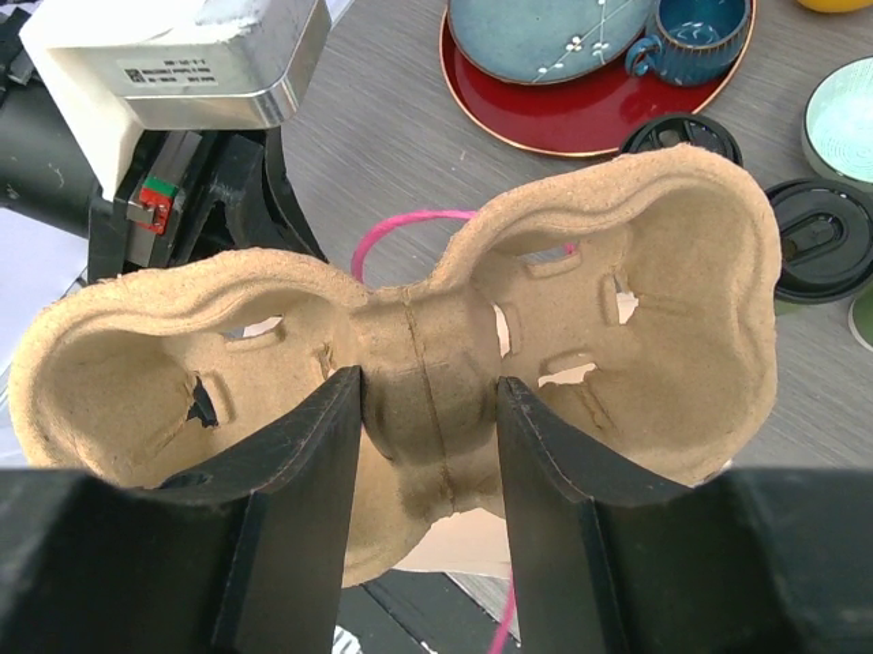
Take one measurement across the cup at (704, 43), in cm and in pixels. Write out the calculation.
True size ≈ 9.2 cm
Endpoints: (634, 43), (744, 43)
Size in pixels = 744 - 634 = 110 px
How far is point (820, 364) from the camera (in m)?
0.43
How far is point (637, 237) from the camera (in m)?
0.16
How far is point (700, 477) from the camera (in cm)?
15.4
